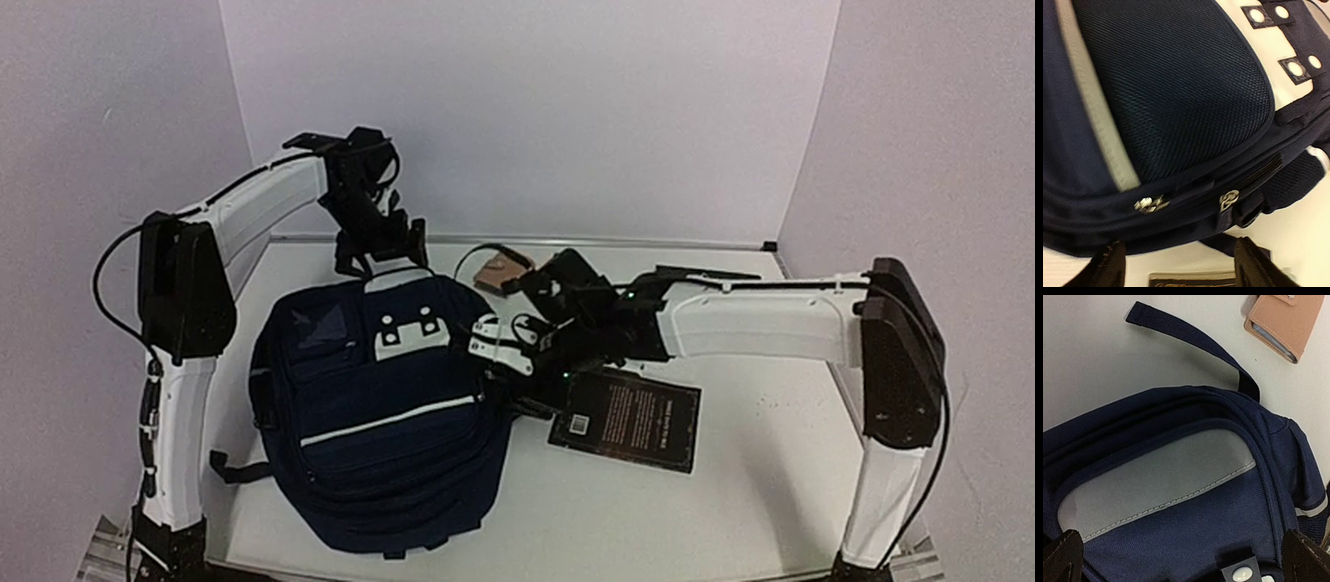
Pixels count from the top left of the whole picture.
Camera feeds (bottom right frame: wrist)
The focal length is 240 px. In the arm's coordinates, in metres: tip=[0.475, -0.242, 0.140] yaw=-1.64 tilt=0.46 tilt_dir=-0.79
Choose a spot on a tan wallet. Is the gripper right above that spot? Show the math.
Tan wallet: at (1284, 306)
Going straight down, the gripper lands at: (1167, 512)
Gap right in the picture: about 0.143 m
Gap up in the picture: about 0.160 m
Picture right, in the arm's axes = (cos(yaw), sin(yaw)) = (cos(-1.64), sin(-1.64)) = (-0.069, -0.998)
Picture up, in the arm's axes = (-sin(yaw), cos(yaw)) = (0.998, -0.069)
Move = gap right * picture right + gap up * picture up = 0.143 * (-0.069, -0.998) + 0.160 * (0.998, -0.069) = (0.150, -0.154) m
Target = tip + move = (0.475, -0.242) + (0.150, -0.154) = (0.625, -0.396) m
Length of the move = sqrt(0.150^2 + (-0.154)^2) = 0.215 m
Lined up (within 0.02 m)? 0.215 >= 0.02, so no
